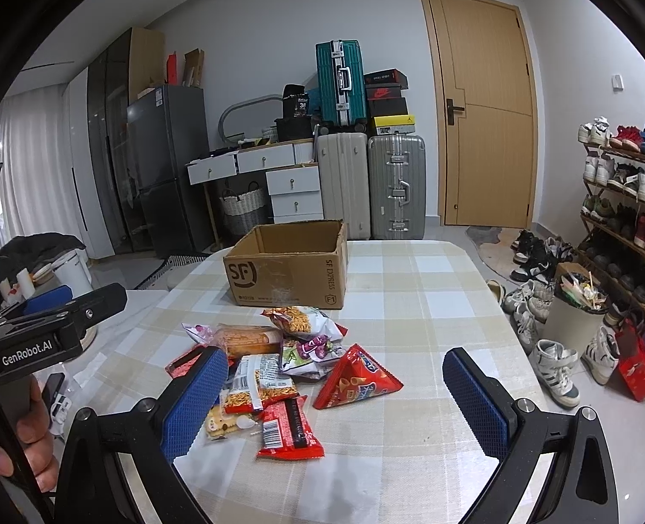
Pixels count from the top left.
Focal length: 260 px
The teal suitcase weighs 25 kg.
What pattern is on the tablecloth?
Pale checks
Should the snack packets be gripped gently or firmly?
Gently
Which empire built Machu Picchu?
The Inca Empire built Machu Picchu.
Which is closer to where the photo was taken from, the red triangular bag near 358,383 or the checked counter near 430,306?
That would be the red triangular bag.
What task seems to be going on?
Packing snacks into a box
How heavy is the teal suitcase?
25 kg
